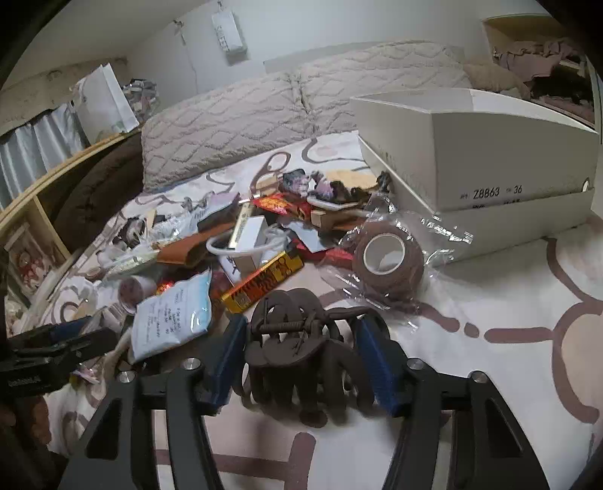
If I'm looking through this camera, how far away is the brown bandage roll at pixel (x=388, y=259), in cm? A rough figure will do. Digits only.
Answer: 14
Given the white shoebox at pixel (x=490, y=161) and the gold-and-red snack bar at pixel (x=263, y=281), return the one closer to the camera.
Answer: white shoebox
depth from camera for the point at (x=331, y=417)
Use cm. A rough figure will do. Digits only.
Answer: 10
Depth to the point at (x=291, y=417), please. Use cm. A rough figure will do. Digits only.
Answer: 10
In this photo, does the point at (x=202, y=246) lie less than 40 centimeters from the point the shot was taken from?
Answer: yes
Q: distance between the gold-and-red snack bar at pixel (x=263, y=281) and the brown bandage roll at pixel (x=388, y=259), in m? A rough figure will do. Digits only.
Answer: 0.10
